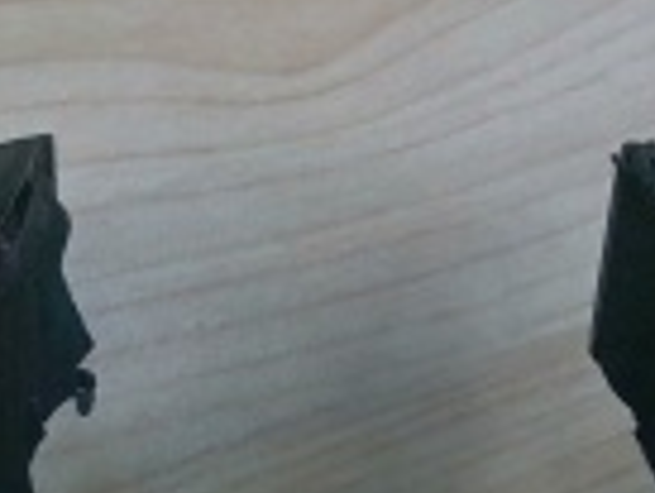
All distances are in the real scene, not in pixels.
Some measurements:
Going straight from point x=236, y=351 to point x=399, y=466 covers 0.9 inches.
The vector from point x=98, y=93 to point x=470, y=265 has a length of 2.2 inches.
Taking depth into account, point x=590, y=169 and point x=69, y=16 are 3.1 inches apart.
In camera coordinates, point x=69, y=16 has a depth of 5.8 inches.
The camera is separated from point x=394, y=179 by 5.7 inches.
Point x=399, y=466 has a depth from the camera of 4.9 inches.
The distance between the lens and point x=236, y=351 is 5.1 inches.
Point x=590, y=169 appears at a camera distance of 5.8 inches.
